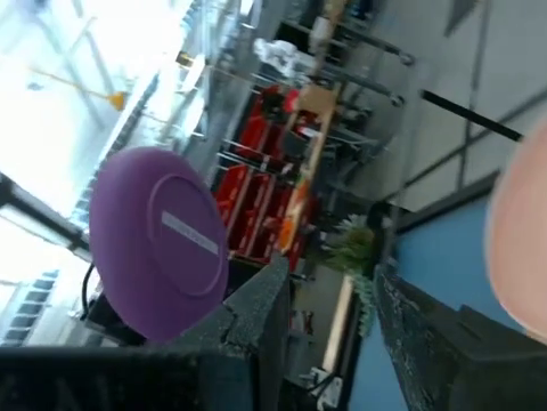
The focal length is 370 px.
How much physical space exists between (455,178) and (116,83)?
341.6 centimetres

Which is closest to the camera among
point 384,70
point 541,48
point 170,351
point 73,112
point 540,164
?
point 170,351

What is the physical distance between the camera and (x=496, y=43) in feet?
7.244

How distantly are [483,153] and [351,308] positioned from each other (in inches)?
63.30

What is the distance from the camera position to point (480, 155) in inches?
77.10

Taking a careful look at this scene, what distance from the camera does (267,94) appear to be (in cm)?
467.6

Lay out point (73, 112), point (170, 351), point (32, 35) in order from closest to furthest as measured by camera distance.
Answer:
point (170, 351), point (32, 35), point (73, 112)

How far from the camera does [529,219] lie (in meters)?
0.296

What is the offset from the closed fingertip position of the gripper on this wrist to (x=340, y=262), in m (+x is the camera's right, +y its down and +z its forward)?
(0.107, 0.084, 0.563)

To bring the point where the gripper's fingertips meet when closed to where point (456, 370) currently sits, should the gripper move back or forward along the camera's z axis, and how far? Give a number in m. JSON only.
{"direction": "back", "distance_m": 0.049}

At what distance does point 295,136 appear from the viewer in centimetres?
392.8

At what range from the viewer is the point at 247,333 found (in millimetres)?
64

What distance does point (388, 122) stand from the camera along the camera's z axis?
368.8 cm

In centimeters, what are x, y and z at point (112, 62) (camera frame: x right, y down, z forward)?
(-160.5, -142.6, 375.3)

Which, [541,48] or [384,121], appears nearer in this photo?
[541,48]

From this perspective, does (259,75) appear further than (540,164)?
Yes

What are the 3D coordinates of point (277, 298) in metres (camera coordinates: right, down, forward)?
(0.001, 0.020, 0.080)

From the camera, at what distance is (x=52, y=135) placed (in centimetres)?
338.3

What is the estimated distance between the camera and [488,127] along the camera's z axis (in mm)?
355

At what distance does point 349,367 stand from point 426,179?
6.781 ft

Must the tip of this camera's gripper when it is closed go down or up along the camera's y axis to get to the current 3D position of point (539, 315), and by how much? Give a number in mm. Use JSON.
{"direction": "down", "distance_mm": 54}

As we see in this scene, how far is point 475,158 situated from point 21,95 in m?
3.261

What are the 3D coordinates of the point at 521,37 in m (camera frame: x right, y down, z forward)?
(1.379, -0.936, 1.982)

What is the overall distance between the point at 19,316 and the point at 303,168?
2.896 meters

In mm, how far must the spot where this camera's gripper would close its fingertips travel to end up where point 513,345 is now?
56

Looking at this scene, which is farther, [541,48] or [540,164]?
[541,48]

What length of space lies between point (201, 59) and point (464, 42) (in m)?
2.960
